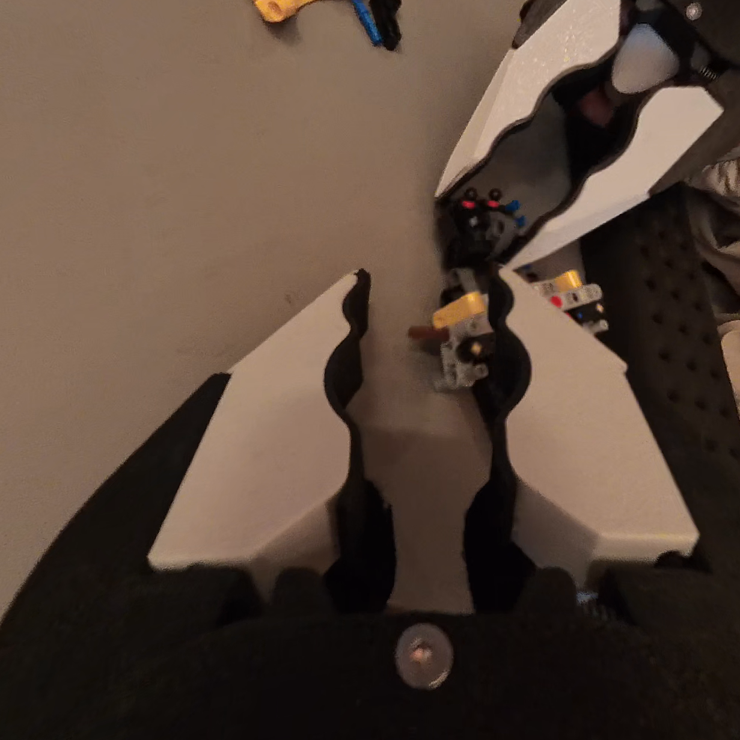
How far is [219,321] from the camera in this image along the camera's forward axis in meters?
0.16

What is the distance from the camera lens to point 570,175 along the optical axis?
27.5 centimetres

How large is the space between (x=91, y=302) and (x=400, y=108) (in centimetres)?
16.0

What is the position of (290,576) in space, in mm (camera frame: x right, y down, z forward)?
(-9, 25, 65)

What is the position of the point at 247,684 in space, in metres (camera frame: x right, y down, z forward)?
(-0.011, 0.030, 0.053)

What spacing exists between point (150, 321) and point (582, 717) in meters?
0.14

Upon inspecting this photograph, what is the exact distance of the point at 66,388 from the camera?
0.14 m

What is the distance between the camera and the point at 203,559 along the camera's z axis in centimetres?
6.9

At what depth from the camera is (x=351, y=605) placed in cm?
15.2

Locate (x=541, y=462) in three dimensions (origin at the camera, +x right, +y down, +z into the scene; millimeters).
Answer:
(27, 14, 75)

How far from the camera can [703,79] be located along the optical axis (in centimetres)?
16.0

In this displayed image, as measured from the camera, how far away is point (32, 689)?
0.196 feet

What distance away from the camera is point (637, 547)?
6.2cm

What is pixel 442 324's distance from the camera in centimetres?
17.7
